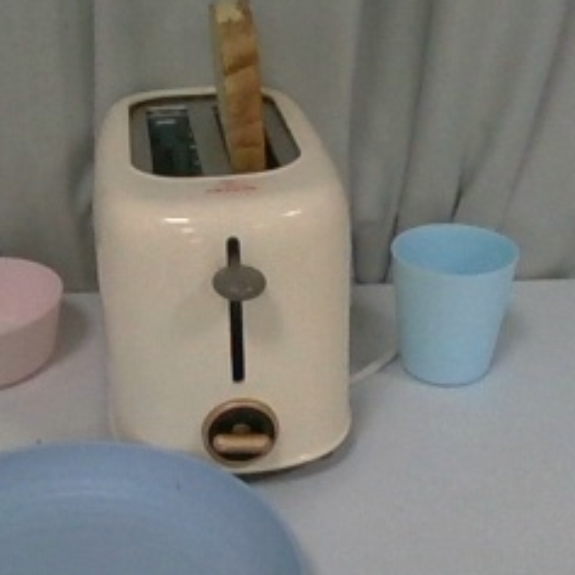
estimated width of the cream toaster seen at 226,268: 12.5 centimetres
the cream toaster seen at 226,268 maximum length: 17.6 centimetres
